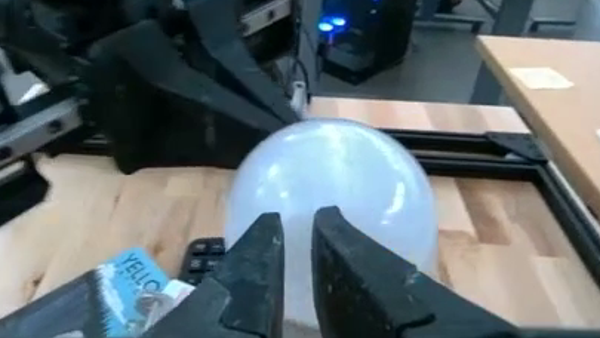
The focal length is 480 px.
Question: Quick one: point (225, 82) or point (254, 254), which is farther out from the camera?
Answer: Point (225, 82)

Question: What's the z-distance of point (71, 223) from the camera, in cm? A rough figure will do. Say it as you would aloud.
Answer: Forty-nine centimetres

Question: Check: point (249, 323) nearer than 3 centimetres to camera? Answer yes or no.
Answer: No

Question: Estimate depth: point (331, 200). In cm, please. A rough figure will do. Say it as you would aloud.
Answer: Thirteen centimetres

